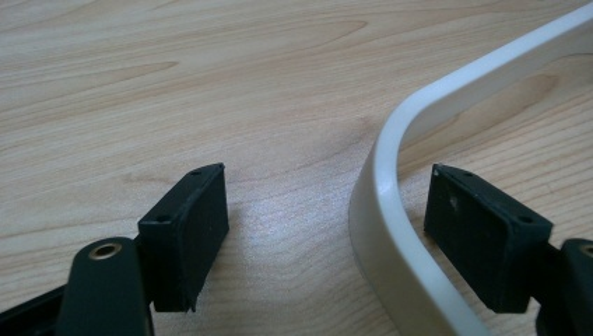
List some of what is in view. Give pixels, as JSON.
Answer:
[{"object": "bin ring", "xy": [390, 210]}]

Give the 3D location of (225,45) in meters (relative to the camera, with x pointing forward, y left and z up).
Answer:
(0.150, 0.035, 0.061)

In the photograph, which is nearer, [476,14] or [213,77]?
[213,77]

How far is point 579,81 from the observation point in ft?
0.455

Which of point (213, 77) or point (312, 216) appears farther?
point (213, 77)

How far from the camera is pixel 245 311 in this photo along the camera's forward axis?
0.091 meters

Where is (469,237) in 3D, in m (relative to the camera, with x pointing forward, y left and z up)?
(0.073, -0.041, -0.017)

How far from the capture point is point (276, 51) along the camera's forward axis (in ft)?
0.485

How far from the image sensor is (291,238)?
0.102 m

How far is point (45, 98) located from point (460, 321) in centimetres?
17.1

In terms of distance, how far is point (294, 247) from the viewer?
0.331 feet

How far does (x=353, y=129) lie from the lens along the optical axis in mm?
125

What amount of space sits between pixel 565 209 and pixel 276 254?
0.104 metres

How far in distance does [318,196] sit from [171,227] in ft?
0.191

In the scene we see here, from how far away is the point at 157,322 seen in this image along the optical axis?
87 millimetres

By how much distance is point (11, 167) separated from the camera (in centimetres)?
11.5

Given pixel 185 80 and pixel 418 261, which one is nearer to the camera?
pixel 418 261
